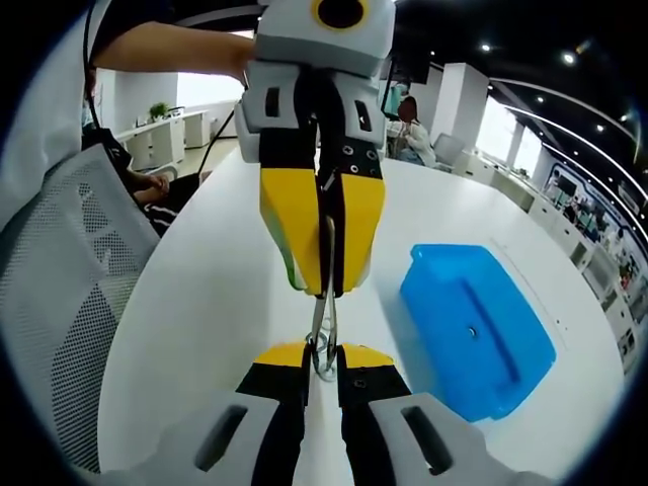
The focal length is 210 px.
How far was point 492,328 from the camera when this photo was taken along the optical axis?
0.175 meters

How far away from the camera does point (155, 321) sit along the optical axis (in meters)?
0.136

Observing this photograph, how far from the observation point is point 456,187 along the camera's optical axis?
584 millimetres

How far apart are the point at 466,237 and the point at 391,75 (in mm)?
1800

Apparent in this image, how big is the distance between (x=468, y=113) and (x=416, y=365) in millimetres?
4526

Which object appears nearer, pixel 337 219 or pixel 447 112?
pixel 337 219

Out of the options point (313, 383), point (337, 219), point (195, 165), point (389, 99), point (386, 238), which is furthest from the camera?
point (195, 165)

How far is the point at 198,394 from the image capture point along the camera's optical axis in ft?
0.339

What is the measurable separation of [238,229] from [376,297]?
0.602ft

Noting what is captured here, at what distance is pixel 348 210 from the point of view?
0.081m

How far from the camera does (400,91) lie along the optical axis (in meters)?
1.423

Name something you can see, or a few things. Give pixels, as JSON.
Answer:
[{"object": "thin silver metal tweezers", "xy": [325, 304]}]

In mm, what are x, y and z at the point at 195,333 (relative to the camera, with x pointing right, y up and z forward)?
(-105, -70, 141)

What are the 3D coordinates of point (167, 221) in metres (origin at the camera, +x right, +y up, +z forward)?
(-0.545, 0.092, 0.587)

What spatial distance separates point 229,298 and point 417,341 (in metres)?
0.174

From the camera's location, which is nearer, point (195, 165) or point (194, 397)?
point (194, 397)

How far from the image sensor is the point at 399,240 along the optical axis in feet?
0.942

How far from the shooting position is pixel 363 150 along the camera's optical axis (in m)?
0.091
